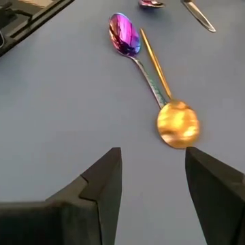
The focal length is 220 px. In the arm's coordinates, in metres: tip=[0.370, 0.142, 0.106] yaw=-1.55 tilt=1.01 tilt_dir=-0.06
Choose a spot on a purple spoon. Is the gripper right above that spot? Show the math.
Purple spoon: pixel (126, 34)
Going straight down, the gripper lands at: (126, 217)
Offset right in the image ≈ -0.010 m
Offset up in the image ≈ 0.227 m
Image right, in the arm's axes = (cos(yaw), sin(yaw)) = (cos(-1.55), sin(-1.55)) = (0.021, -1.000)
Image up, in the arm's axes = (-sin(yaw), cos(yaw)) = (1.000, 0.021)
Move = offset right * image right + offset up * image up = -0.010 * (0.021, -1.000) + 0.227 * (1.000, 0.021) = (0.227, 0.015) m
New position = tip + move = (0.370, 0.142) + (0.227, 0.015) = (0.597, 0.157) m
Length of the move = sqrt(0.227^2 + 0.015^2) = 0.227 m
Lined up (within 0.02 m)? 0.227 >= 0.02, so no
